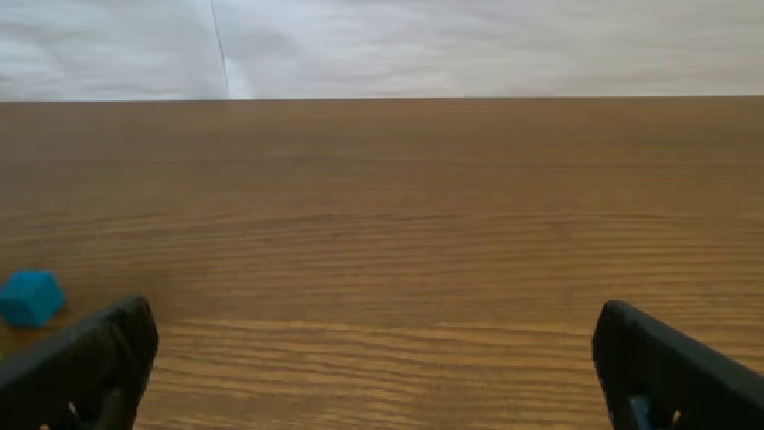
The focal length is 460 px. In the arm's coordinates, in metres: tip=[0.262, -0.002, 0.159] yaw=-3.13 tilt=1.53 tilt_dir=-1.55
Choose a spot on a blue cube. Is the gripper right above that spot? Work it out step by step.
Blue cube: pixel (29, 299)
Spot straight below the gripper: below the picture
Gap right in the picture ≈ -0.239 m
Gap up in the picture ≈ 0.150 m
Picture right, in the arm's axes = (cos(yaw), sin(yaw)) = (cos(-3.13), sin(-3.13)) = (-1.000, -0.012)
Picture up, in the arm's axes = (-sin(yaw), cos(yaw)) = (0.012, -1.000)
Move = gap right · picture right + gap up · picture up = -0.239 · (-1.000, -0.012) + 0.150 · (0.012, -1.000) = (0.241, -0.147) m
Goal = tip + move = (0.262, -0.002) + (0.241, -0.147) = (0.503, -0.149) m
Length of the move = √(0.241² + (-0.147)²) = 0.282 m
Lined up (within 0.02 m)? 0.282 ≥ 0.02, so no
